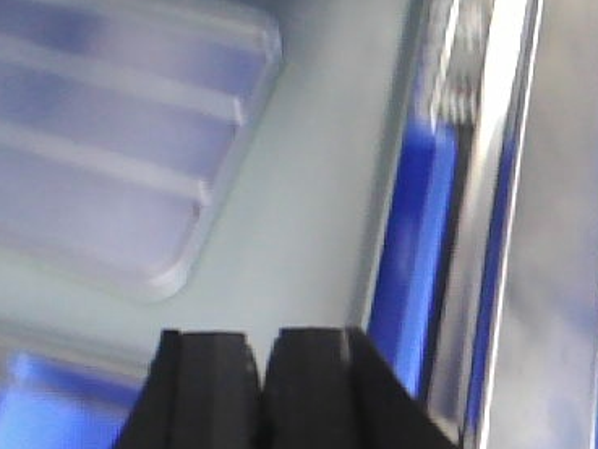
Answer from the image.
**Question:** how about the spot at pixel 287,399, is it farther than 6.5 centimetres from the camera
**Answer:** Yes

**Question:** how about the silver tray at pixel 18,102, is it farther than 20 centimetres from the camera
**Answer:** Yes

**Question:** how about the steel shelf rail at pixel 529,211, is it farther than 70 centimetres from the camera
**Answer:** No

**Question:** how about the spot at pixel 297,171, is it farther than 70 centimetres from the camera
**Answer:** No

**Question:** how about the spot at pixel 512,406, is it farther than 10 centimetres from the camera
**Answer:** Yes

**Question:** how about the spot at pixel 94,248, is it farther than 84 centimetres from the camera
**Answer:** No

